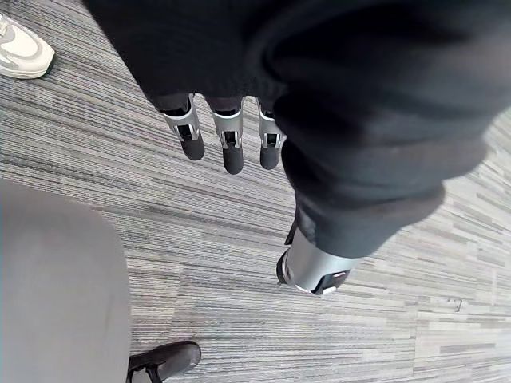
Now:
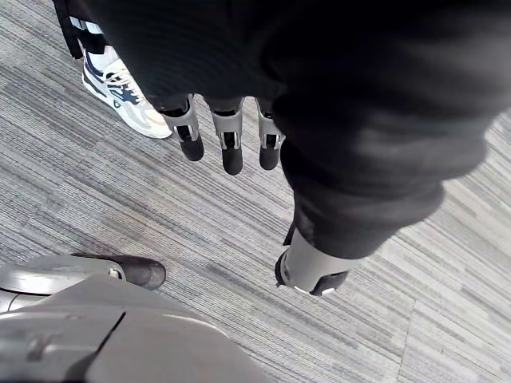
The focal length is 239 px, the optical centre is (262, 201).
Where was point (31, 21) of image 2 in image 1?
hidden
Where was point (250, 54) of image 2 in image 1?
on the gripper
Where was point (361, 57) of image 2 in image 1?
on the gripper
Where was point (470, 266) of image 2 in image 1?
out of view
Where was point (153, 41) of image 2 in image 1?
on the gripper
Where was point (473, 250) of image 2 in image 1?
out of view
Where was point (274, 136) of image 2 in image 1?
on the gripper
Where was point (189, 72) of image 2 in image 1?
on the gripper
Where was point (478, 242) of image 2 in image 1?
out of view
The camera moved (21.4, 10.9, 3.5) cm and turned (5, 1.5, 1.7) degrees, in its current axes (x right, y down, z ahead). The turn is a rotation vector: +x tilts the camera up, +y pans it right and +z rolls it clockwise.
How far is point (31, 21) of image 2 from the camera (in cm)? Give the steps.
Match in image 1: hidden, so can't triangulate
Depth by eye ≈ 52.7 cm
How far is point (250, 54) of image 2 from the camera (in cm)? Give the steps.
Match in image 1: it moves with the camera, so can't triangulate
Depth by eye ≈ 5.9 cm
